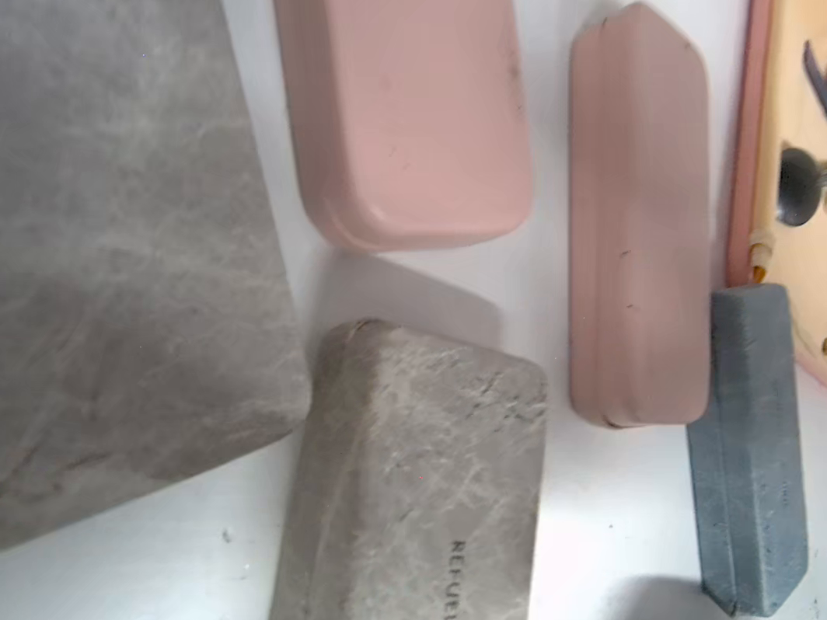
(1) What's the physical length of the blue-grey case at column 748, row 449? (Unit: millimeters) A rough figure will do. Digits only.
Solution: 158
